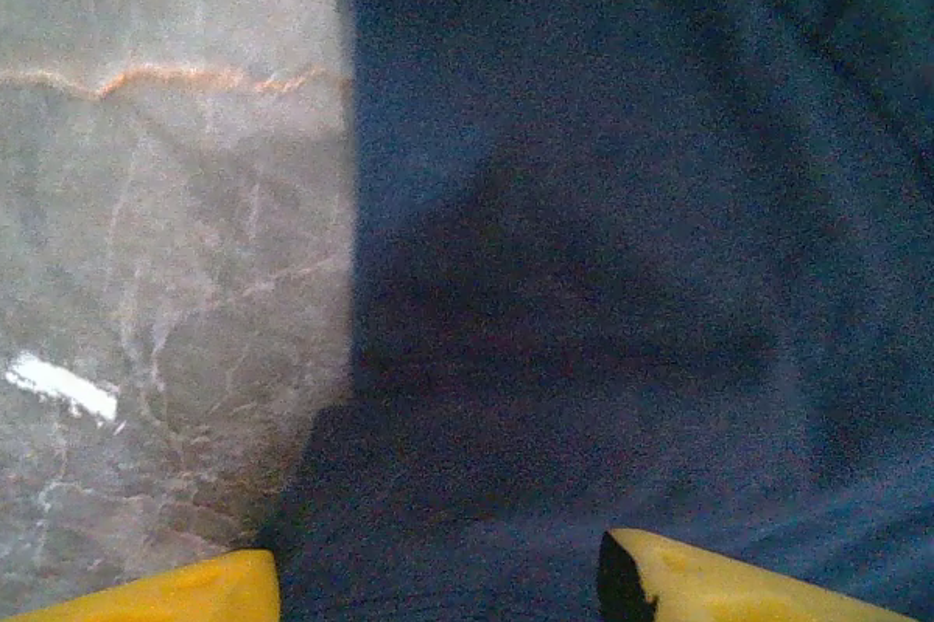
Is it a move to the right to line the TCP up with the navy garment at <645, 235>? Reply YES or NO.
YES.

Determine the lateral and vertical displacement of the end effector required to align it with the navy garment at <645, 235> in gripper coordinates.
1.6 inches right, then 1.5 inches up.

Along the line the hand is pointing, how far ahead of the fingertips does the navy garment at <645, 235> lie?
1.8 inches.

